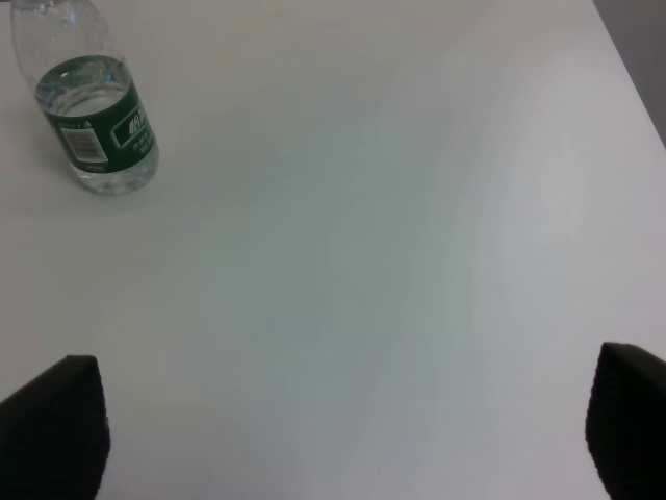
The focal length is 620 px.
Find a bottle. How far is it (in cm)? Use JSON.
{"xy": [75, 72], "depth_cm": 37.0}
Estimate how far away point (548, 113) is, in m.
0.47
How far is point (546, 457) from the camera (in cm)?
31.6
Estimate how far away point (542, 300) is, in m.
0.37
